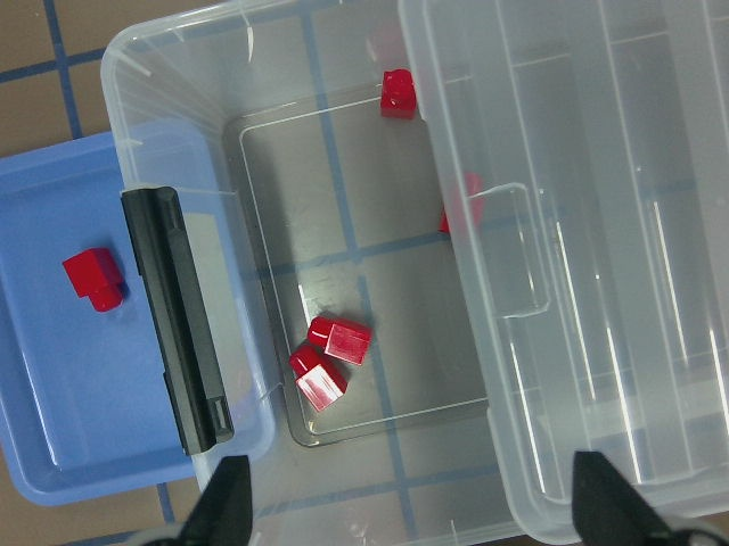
distance from camera to pixel [96, 372] ... 52.1 cm
pixel [301, 431] camera depth ... 51.8 cm
pixel [6, 68] camera range ... 50.1 cm
estimated depth of pixel [189, 325] ... 34.6 cm
range to pixel [350, 400] ... 51.4 cm
distance from pixel [301, 431] to pixel [350, 400] ... 5.7 cm
camera range to pixel [275, 226] ... 50.5 cm
pixel [281, 208] camera range ... 50.4 cm
